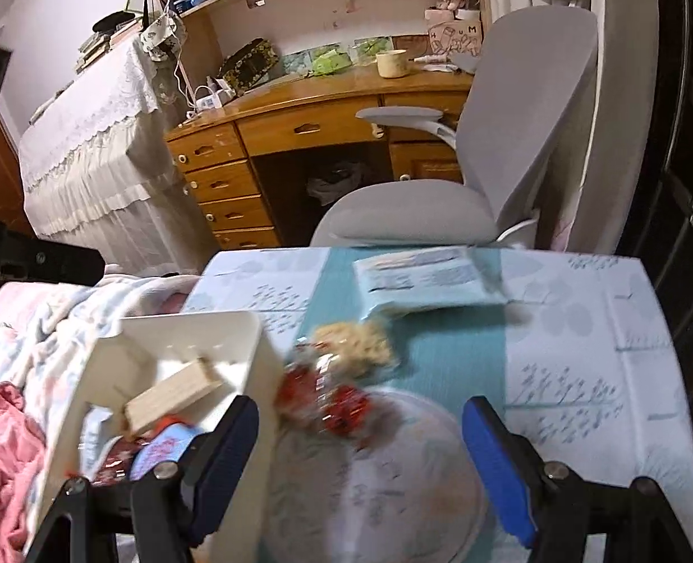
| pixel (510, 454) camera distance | 0.075 m. |
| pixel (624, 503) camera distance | 0.051 m. |
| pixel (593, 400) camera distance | 0.257 m. |
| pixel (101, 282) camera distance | 0.835 m. |
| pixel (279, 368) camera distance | 0.328 m. |
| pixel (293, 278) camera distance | 0.464 m. |
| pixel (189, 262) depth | 1.478 m. |
